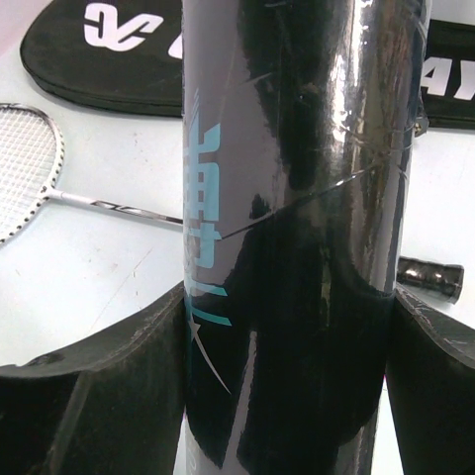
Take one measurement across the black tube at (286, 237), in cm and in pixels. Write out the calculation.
Physical span ≈ 6.1 cm
Endpoints: (184, 237), (400, 237)
Span in the image = 400 - 184 = 216 px
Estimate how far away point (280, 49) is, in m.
0.087
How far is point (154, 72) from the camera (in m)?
0.449
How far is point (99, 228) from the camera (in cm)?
38.9
